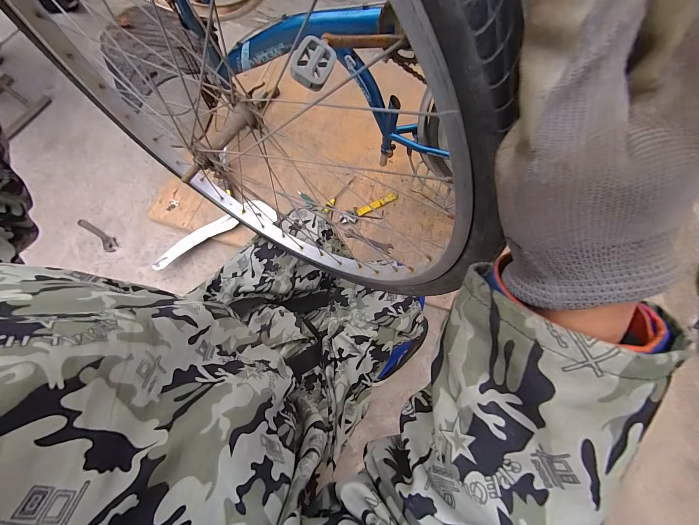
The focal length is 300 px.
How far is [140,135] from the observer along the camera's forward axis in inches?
19.57

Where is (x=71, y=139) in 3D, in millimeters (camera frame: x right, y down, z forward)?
(-1092, -481, 1197)

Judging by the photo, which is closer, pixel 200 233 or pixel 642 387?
pixel 642 387

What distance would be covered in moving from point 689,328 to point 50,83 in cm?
256.9

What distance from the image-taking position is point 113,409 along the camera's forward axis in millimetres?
163

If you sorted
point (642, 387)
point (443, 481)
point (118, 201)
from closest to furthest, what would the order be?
1. point (642, 387)
2. point (443, 481)
3. point (118, 201)

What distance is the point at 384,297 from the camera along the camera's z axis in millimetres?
551

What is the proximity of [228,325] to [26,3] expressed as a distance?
0.409 metres

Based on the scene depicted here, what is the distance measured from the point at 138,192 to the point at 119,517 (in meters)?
1.266

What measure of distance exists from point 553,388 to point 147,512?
0.658 ft

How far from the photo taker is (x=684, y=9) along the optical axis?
8.0 cm

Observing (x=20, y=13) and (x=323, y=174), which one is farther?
(x=323, y=174)

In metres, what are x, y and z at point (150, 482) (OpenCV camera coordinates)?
(-0.101, 0.112, 0.155)

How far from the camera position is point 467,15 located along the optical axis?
4.27 inches

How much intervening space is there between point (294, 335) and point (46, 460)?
0.360 m

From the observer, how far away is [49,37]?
0.363m

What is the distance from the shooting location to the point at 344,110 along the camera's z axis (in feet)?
4.127

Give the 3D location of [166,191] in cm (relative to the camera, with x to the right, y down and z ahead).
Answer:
(-67.2, -26.0, 111.8)

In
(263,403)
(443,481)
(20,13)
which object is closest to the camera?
(443,481)

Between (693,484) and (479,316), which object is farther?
(693,484)

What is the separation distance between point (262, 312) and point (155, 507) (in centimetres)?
36.7

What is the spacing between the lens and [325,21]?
2.088 ft

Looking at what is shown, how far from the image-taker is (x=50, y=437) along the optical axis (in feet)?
0.434
